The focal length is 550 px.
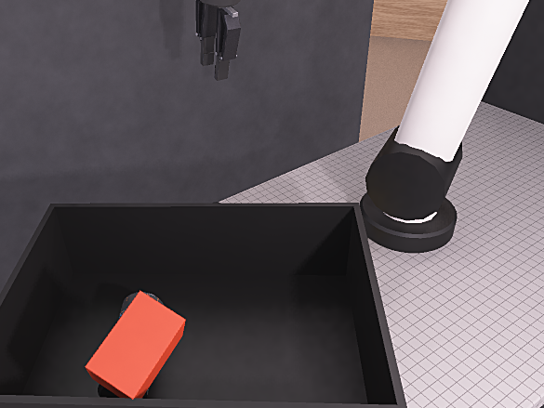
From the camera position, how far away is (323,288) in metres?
0.74

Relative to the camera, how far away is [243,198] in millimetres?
920

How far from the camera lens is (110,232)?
717 millimetres

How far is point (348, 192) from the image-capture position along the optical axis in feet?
3.06

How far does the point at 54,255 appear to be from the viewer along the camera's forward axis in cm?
69.1

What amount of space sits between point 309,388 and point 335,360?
51mm

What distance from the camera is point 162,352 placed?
481mm

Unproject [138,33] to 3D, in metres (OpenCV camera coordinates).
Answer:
(-0.253, -0.322, 1.018)

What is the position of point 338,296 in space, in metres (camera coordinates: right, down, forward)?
(0.086, 0.122, 0.728)

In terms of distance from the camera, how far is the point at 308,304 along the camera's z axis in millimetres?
716

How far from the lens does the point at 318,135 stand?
58.22 inches

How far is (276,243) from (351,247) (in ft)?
0.32

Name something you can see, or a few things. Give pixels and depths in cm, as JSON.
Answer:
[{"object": "block", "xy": [136, 348], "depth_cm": 47.9}]
